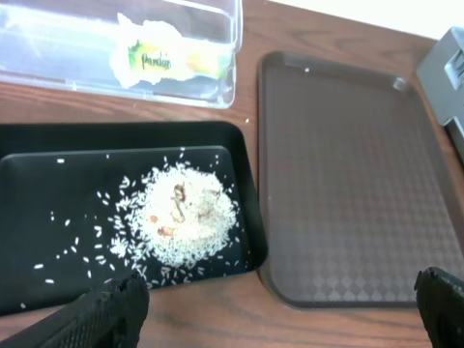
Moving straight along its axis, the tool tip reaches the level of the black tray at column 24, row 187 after twenty-two centimetres.
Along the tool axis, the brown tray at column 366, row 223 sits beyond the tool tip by twenty-seven centimetres.
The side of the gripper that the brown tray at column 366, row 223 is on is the right.
